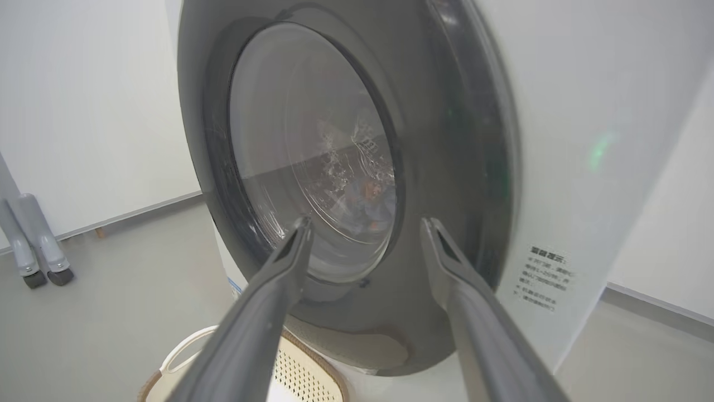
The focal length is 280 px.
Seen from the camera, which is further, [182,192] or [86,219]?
[182,192]

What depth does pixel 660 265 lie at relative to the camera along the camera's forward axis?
626mm

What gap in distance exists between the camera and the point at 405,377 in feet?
1.03

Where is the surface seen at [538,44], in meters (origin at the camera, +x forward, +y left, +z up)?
(0.135, -0.094, 0.092)

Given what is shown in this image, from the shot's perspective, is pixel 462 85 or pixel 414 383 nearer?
pixel 462 85

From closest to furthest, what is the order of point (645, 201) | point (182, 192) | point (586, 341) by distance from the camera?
1. point (645, 201)
2. point (586, 341)
3. point (182, 192)

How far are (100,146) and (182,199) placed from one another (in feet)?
1.05

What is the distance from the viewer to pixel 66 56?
70.4 cm

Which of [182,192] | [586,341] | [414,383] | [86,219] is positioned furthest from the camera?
[182,192]

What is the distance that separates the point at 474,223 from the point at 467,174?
0.102 feet

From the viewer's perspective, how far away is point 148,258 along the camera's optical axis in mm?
905

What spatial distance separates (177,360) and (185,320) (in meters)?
0.31

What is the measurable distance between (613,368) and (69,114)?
1564 millimetres

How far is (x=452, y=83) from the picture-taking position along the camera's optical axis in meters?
0.15

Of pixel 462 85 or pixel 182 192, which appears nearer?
pixel 462 85

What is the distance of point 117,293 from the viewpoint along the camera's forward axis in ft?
2.48

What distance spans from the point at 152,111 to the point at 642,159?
118.7 cm

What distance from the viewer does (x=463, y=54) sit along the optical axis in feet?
0.46

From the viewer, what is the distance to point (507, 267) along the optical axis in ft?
0.61

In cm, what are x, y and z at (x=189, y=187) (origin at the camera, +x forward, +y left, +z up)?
(107.1, 66.6, 14.4)

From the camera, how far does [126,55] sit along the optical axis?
0.80 m

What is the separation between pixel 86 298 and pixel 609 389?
4.266ft

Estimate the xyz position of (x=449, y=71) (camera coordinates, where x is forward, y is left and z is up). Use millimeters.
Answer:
(145, -50, 82)
